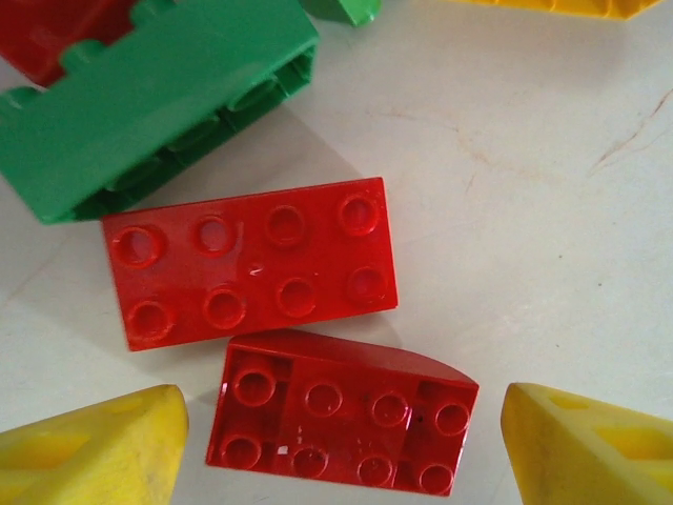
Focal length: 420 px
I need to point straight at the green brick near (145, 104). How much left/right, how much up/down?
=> 1.4 in left; 2.5 in up
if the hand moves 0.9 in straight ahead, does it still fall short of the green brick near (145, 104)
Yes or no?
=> no
